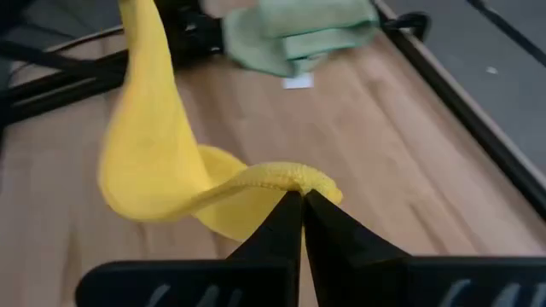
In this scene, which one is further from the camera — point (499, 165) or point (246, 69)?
point (246, 69)

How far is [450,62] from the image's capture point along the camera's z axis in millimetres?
1521

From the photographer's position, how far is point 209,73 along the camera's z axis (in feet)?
1.708

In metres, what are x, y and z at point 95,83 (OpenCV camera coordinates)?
(-0.341, -0.131, 0.513)

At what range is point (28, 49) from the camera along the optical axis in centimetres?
42.7

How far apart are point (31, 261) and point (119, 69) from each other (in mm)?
339

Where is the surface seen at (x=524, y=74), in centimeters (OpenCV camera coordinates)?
(129.7, -42.0, 144.8)

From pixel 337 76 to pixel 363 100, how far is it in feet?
0.221

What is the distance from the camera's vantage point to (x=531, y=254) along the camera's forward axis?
33.6 centimetres

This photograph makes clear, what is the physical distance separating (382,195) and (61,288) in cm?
45.2

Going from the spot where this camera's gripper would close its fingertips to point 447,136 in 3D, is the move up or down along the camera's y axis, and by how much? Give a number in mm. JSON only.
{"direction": "up", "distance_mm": 45}

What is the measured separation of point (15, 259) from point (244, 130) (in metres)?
0.375

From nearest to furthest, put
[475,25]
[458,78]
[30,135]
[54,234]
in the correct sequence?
1. [54,234]
2. [30,135]
3. [458,78]
4. [475,25]

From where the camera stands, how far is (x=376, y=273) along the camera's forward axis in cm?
4.4

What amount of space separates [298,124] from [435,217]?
237 millimetres

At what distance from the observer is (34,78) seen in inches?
21.19

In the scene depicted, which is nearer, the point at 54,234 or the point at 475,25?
the point at 54,234

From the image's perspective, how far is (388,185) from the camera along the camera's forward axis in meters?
0.392

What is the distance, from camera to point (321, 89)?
479 millimetres

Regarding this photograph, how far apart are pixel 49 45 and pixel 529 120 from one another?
6.132ft

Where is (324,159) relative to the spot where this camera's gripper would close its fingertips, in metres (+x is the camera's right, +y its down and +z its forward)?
(0.059, -0.010, 0.310)

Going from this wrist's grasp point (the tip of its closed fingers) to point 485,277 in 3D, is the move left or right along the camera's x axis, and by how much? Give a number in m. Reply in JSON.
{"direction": "right", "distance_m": 0.017}

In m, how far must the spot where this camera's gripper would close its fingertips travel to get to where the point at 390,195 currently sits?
0.314

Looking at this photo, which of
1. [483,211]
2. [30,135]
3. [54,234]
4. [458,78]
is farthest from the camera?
[458,78]

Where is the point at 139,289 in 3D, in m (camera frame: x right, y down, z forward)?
(-0.018, 0.018, 0.036)

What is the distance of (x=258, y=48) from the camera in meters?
0.515

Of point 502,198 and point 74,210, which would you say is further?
point 74,210
